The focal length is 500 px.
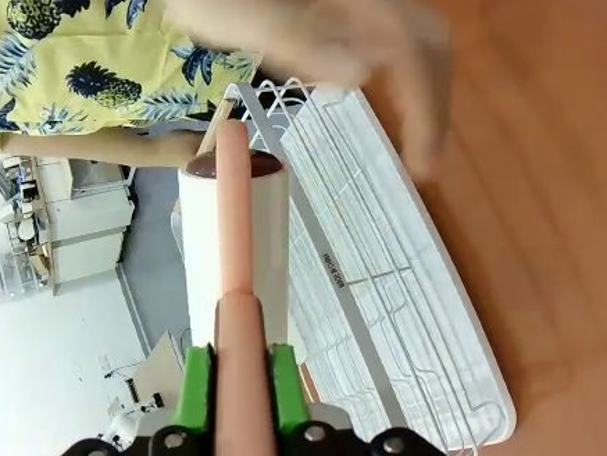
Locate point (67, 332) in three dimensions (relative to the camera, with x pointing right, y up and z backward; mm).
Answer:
(-2203, -974, -4285)

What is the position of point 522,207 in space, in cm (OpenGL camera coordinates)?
(18.3, 1.8, -39.2)

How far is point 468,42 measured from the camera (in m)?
0.40

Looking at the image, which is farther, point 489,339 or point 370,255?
point 370,255

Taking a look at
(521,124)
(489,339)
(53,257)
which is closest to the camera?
(521,124)

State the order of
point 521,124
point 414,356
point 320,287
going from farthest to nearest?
point 320,287
point 414,356
point 521,124

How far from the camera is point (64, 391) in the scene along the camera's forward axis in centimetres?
405.1

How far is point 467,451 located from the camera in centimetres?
47.8

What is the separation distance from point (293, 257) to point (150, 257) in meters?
3.71

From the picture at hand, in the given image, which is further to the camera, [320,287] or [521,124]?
[320,287]

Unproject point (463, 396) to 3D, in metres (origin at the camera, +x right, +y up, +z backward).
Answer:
(0.163, -0.166, -0.469)

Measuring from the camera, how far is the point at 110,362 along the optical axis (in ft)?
14.38

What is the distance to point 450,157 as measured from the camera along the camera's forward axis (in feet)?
1.47

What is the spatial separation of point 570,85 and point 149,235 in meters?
4.03

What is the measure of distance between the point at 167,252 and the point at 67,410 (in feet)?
5.96

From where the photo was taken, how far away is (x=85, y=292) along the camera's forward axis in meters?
4.53

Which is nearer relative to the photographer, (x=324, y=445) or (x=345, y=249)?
(x=324, y=445)

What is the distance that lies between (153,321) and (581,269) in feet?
14.71

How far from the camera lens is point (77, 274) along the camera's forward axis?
4.49 metres

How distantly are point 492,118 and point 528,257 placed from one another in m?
0.12

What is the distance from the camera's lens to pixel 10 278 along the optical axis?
13.637 ft

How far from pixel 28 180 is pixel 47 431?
2240mm

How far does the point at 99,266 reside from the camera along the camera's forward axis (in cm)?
458.3
